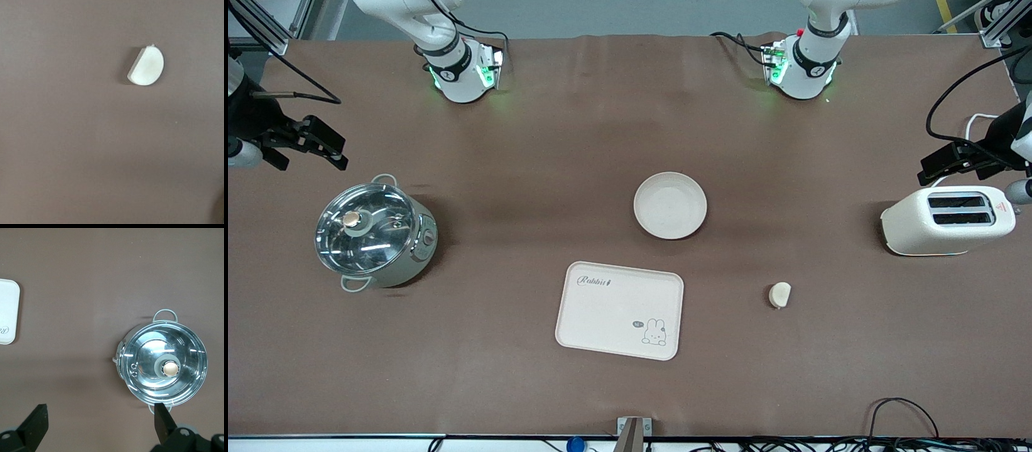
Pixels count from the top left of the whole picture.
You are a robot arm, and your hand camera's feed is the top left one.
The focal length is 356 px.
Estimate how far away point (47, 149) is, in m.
0.618
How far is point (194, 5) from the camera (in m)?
0.568
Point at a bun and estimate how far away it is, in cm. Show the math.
Position in the image: (146, 66)
Edge pixels: (138, 84), (158, 48)
Span in the image = √((158 - 138)² + (84 - 48)²) = 41 px
Physical span ≈ 6.3 cm
Depth = focal length · physical span / span in the image = 356 · 6.3 / 41 = 54.7 cm
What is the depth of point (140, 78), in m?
0.557
